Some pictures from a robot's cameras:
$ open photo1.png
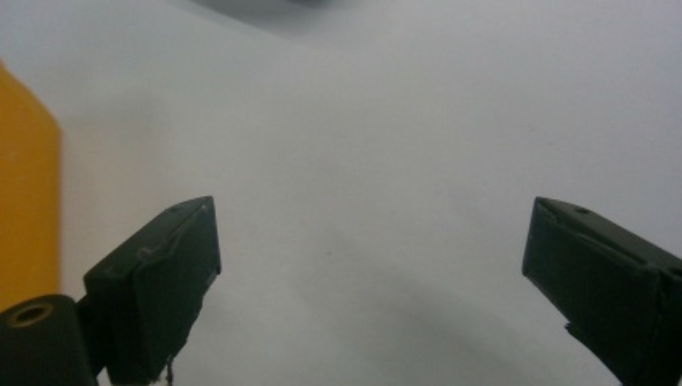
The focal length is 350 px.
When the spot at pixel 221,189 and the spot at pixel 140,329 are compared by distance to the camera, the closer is the spot at pixel 140,329.
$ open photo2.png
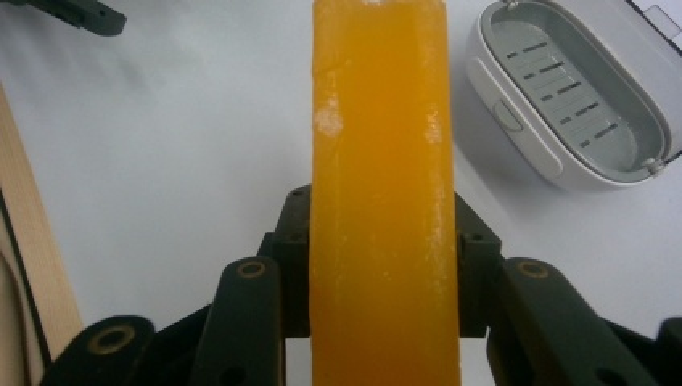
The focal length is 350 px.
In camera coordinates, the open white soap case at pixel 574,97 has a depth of 20.7 cm.
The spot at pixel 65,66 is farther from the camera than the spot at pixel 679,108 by 5.4 cm.
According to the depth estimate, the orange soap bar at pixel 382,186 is 7.3 cm from the camera.
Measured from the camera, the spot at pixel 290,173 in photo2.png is 22.3 cm away.
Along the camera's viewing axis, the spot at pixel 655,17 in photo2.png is 17.9 cm out.
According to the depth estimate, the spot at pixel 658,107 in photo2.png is 19.5 cm from the camera.
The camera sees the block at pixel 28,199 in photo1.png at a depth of 12.8 cm.
